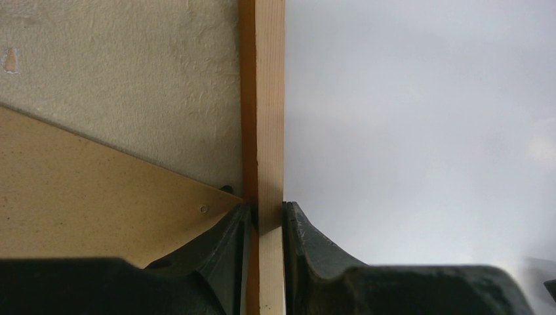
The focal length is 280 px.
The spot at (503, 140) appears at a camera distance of 28 centimetres.
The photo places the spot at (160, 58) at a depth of 13 centimetres.
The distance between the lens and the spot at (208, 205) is 15 centimetres.
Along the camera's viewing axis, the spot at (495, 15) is 24 centimetres out.
